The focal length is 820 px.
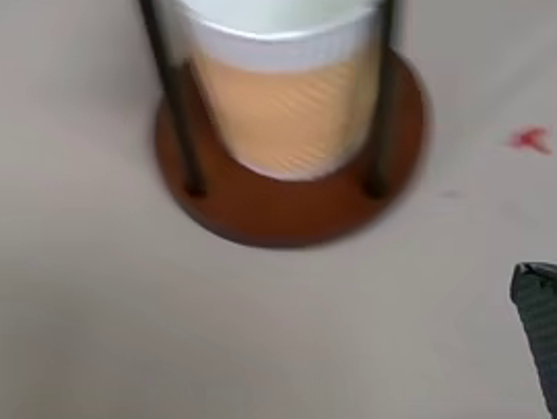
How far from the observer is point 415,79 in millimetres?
327

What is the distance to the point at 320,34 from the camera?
0.228m

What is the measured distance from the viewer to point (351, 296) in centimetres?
29.1

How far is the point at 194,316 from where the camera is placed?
0.943 feet

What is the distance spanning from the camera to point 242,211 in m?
0.299

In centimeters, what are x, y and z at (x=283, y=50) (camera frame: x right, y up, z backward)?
(0.1, 4.4, -23.1)

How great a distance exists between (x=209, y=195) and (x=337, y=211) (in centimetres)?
4.7

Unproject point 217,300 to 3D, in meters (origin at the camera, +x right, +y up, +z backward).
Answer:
(-0.022, -0.032, -0.291)

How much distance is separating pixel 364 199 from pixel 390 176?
0.014 metres

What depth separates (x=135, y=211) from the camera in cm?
31.1

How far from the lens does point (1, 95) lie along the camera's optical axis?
343 millimetres

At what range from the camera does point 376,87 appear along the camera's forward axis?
269mm

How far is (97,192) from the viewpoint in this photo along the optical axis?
315 mm

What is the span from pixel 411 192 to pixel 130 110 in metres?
0.117

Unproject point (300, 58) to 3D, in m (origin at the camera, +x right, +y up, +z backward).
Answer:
(0.006, 0.043, -0.237)
